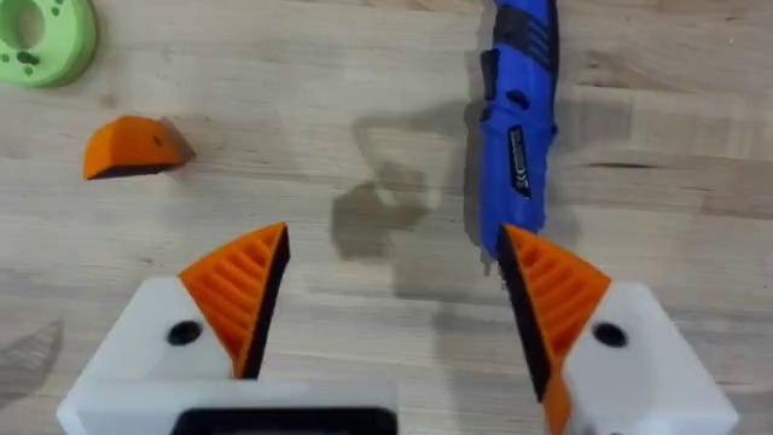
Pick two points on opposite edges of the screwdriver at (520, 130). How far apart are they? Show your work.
Physical size ~ 5.6 cm
Opposite edges: (477, 129), (556, 132)
Apparent size = sqrt((556 - 477)**2 + (132 - 129)**2) = 79 px
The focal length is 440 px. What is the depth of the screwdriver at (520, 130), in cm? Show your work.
Depth = focal length * physical size / apparent size = 440 * 5.6 / 79 = 31.2 cm
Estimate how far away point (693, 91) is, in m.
0.340
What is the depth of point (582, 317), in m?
0.164
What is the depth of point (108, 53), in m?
0.342
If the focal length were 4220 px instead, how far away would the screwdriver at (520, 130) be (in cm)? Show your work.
Depth = focal length * physical size / apparent size = 4220 * 5.6 / 79 = 299.1 cm
